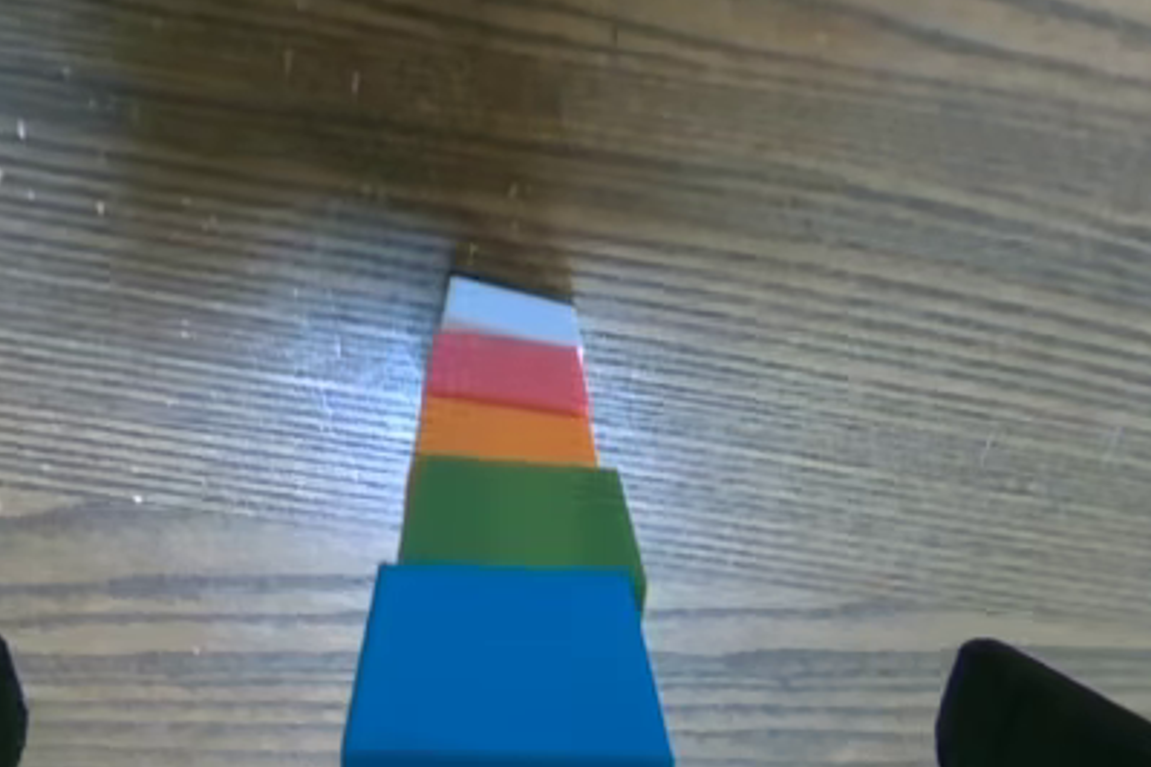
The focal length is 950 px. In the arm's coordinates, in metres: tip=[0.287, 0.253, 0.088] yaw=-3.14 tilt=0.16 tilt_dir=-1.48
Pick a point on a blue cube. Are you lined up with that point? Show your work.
Blue cube: pixel (506, 748)
Where the gripper would land: (477, 685)
Offset right in the image: about 0.002 m
Offset up in the image: about 0.008 m (as if seen from straight overhead; perspective puts the point's pixel below the landing spot)
Image right, in the arm's axes = (cos(yaw), sin(yaw)) = (cos(-3.14), sin(-3.14)) = (-1.000, -0.002)
Image up, in the arm's axes = (-sin(yaw), cos(yaw)) = (0.002, -1.000)
Move = offset right * image right + offset up * image up = 0.002 * (-1.000, -0.002) + 0.008 * (0.002, -1.000) = (-0.002, -0.008) m
Goal = tip + move = (0.287, 0.253) + (-0.002, -0.008) = (0.285, 0.245) m
Distance to move = sqrt((-0.002)^2 + (-0.008)^2) = 0.008 m
Lined up (within 0.02 m)? 0.008 < 0.02, so yes
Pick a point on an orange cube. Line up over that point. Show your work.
Orange cube: pixel (506, 433)
Where the gripper would land: (477, 685)
Offset right in the image: about 0.002 m
Offset up in the image: about 0.013 m
Image right, in the arm's axes = (cos(yaw), sin(yaw)) = (cos(-3.14), sin(-3.14)) = (-1.000, -0.002)
Image up, in the arm's axes = (-sin(yaw), cos(yaw)) = (0.002, -1.000)
Move = offset right * image right + offset up * image up = 0.002 * (-1.000, -0.002) + 0.013 * (0.002, -1.000) = (-0.002, -0.013) m
Goal = tip + move = (0.287, 0.253) + (-0.002, -0.013) = (0.285, 0.240) m
Distance to move = sqrt((-0.002)^2 + (-0.013)^2) = 0.013 m
Lined up before moving (within 0.02 m)? 0.013 < 0.02, so yes
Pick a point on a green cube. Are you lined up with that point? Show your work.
Green cube: pixel (523, 511)
Where the gripper would land: (477, 685)
Offset right in the image: about 0.004 m
Offset up in the image: about 0.011 m
Image right, in the arm's axes = (cos(yaw), sin(yaw)) = (cos(-3.14), sin(-3.14)) = (-1.000, -0.002)
Image up, in the arm's axes = (-sin(yaw), cos(yaw)) = (0.002, -1.000)
Move = offset right * image right + offset up * image up = 0.004 * (-1.000, -0.002) + 0.011 * (0.002, -1.000) = (-0.004, -0.011) m
Goal = tip + move = (0.287, 0.253) + (-0.004, -0.011) = (0.283, 0.242) m
Distance to move = sqrt((-0.004)^2 + (-0.011)^2) = 0.012 m
Lined up (within 0.02 m)? 0.012 < 0.02, so yes
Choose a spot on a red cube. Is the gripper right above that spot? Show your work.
Red cube: pixel (506, 373)
Where the gripper would land: (477, 685)
Offset right in the image: about 0.002 m
Offset up in the image: about 0.014 m
Image right, in the arm's axes = (cos(yaw), sin(yaw)) = (cos(-3.14), sin(-3.14)) = (-1.000, -0.002)
Image up, in the arm's axes = (-sin(yaw), cos(yaw)) = (0.002, -1.000)
Move = offset right * image right + offset up * image up = 0.002 * (-1.000, -0.002) + 0.014 * (0.002, -1.000) = (-0.002, -0.014) m
Goal = tip + move = (0.287, 0.253) + (-0.002, -0.014) = (0.285, 0.239) m
Distance to move = sqrt((-0.002)^2 + (-0.014)^2) = 0.014 m
Lined up (within 0.02 m)? 0.014 < 0.02, so yes
